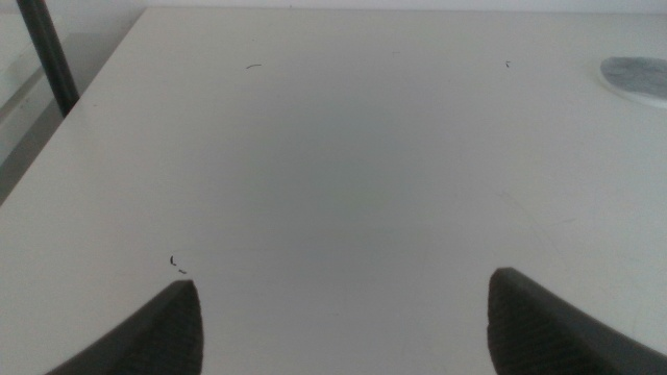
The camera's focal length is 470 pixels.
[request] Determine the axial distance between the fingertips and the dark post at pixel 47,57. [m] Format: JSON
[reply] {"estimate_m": 0.293}
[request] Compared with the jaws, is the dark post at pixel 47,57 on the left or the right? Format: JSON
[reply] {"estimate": "left"}
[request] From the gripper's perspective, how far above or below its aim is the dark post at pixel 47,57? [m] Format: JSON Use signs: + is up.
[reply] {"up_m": 0.028}
